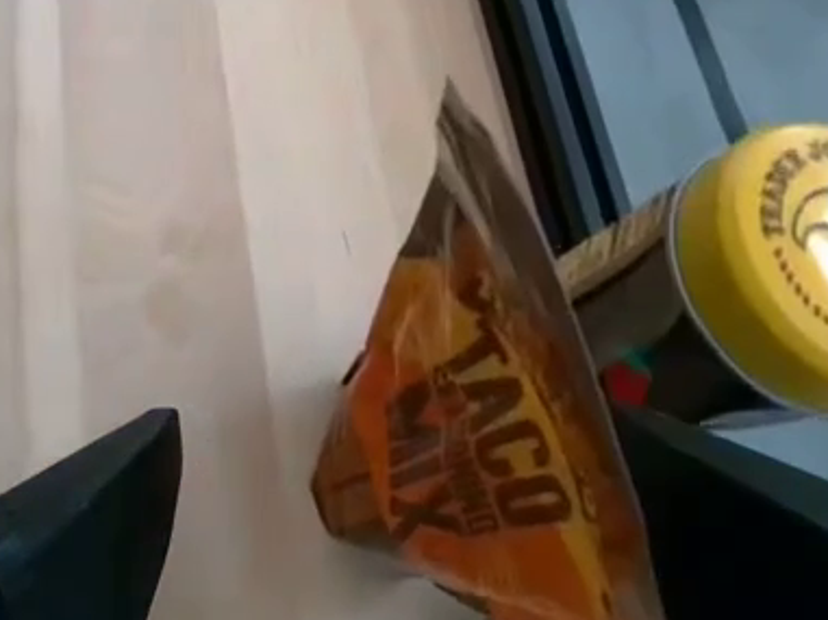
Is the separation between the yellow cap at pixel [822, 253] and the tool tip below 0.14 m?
Yes.
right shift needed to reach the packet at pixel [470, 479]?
Yes.
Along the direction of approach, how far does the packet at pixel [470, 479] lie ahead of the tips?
6 mm.
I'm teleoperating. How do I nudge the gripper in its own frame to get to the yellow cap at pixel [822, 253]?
68 mm right, then 28 mm up, then 9 mm forward.
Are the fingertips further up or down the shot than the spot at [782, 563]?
Up.
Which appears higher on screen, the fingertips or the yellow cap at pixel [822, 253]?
The yellow cap at pixel [822, 253].
